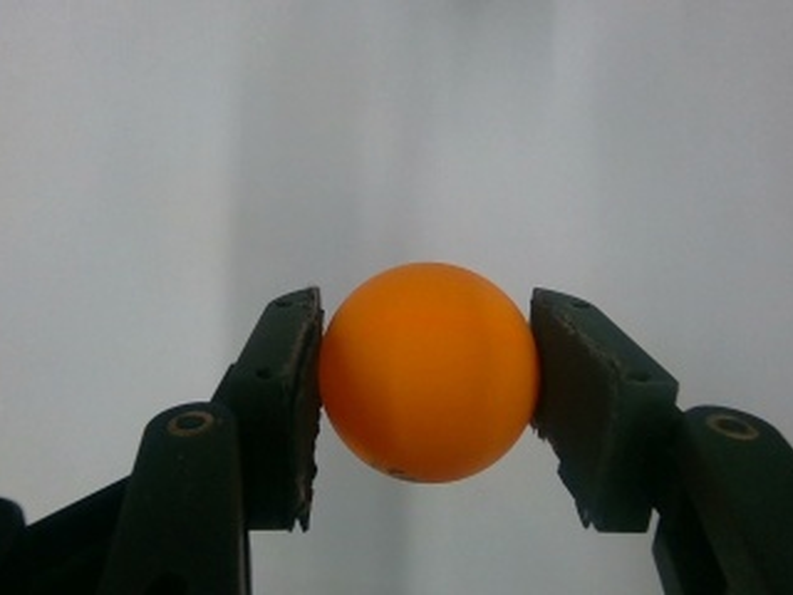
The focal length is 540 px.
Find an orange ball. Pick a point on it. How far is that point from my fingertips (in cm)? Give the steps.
Where the fingertips would meet: pixel (425, 333), depth ~ 11.4 cm
Orange ball: pixel (427, 368), depth ~ 7.7 cm
Forward = object depth - fingertip depth = 7.7 - 11.4 = -3.7 cm
Right of the fingertips ~ -0.3 cm
Down from the fingertips ~ 0.3 cm
Total distance = sqrt(forward**2 + right**2 + down**2) = sqrt((-3.7)**2 + (-0.3)**2 + 0.3**2) = 3.7 cm
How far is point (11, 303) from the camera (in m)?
0.34
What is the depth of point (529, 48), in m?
0.27
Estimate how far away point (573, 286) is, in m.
0.26
